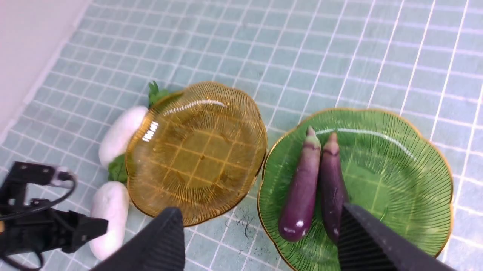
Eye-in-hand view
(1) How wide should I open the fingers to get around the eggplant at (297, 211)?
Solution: 1.4 inches
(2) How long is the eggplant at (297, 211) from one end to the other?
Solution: 5.9 inches
